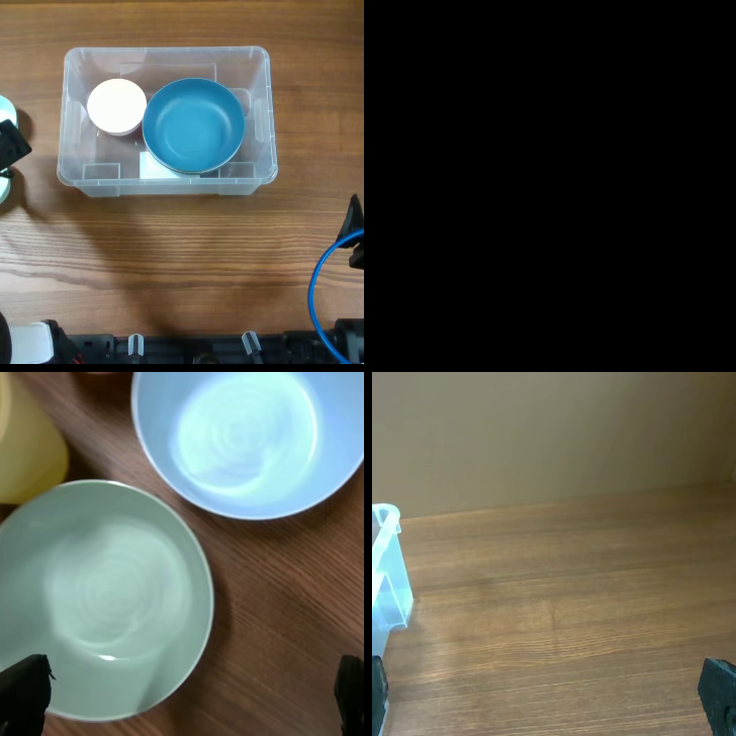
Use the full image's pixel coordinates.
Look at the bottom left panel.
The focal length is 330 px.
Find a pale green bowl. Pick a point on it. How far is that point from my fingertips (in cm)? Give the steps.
Where the fingertips would meet: pixel (192, 671), depth: about 9.5 cm
Pale green bowl: pixel (98, 599), depth: about 21.0 cm
Forward = object depth - fingertip depth = 21.0 - 9.5 = 11.5 cm
Right of the fingertips: about -6.1 cm
Down from the fingertips: about -0.5 cm
Total distance = sqrt(forward^2 + right^2 + down^2) = sqrt(11.5^2 + (-6.1)^2 + (-0.5)^2) = 13.0 cm
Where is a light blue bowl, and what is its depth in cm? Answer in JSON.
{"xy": [254, 438], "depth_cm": 20.4}
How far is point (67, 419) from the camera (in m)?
0.21
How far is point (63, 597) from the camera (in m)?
0.21
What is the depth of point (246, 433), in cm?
20.4
